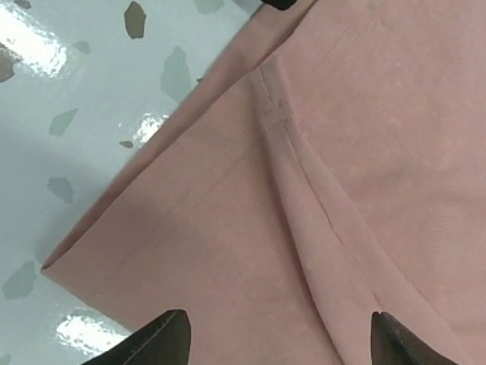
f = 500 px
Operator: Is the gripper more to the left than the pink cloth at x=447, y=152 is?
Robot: yep
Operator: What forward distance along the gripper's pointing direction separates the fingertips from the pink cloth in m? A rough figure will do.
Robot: 0.14 metres
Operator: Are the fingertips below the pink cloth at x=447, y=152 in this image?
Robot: yep
